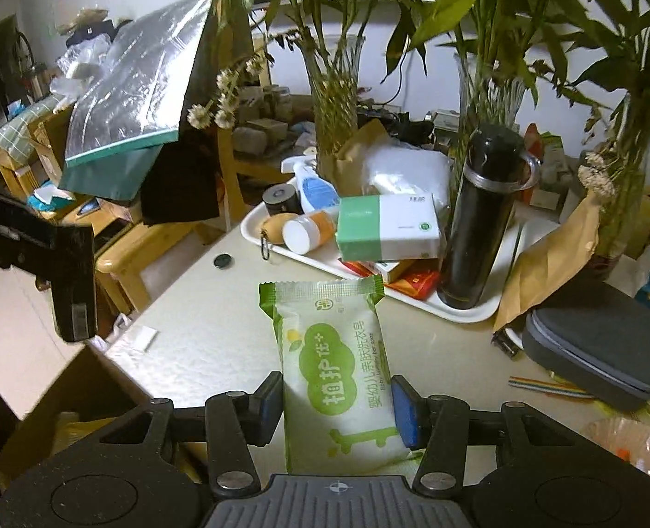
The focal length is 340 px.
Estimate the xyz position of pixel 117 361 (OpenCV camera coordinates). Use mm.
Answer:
(-303, 132, 422)

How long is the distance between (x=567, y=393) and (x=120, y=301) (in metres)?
1.220

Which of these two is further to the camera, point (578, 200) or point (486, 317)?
point (578, 200)

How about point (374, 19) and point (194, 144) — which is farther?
point (374, 19)

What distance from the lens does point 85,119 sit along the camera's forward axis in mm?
697

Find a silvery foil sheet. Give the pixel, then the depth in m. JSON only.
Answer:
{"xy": [130, 94], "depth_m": 0.649}

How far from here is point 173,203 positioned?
0.706m

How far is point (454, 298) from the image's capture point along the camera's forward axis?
0.433 meters

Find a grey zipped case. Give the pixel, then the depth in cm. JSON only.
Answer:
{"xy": [597, 343], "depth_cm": 28.9}

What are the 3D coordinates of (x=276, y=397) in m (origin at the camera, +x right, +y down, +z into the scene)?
(-0.017, 0.047, 0.116)

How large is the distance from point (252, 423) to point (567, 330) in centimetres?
36.1

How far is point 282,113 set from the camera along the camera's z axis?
108.5cm

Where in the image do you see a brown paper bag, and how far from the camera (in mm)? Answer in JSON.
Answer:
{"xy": [551, 260], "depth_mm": 354}

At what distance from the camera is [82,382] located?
238mm

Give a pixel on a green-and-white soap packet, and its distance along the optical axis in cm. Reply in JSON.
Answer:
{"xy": [338, 371], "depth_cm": 12.9}

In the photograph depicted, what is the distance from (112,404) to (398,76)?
1093 mm

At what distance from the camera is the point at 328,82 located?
1.691ft

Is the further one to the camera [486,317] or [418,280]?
[418,280]

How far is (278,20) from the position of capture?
3.246ft

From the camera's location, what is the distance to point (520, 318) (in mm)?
379

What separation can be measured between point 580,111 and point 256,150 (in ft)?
3.006
